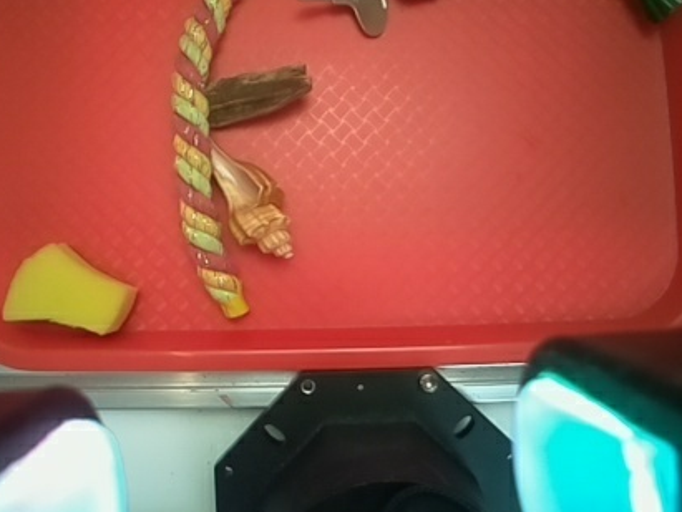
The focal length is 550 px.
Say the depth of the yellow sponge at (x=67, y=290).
about 25.8 centimetres
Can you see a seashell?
Yes, there's one.
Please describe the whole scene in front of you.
I'm looking down at a red tray with a textured surface, holding a twisted multicoloured stick, a spiral seashell, a dry brown piece that looks like wood or bark, and a yellow foam-like piece. Parts of a metal object and something green show at the top edge. Black hardware and two blurry gripper parts fill the bottom of the view.
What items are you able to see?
Twisted multicoloured stick, seashell, brown woody piece, yellow foam-like piece, part of a metal object, something green, red tray
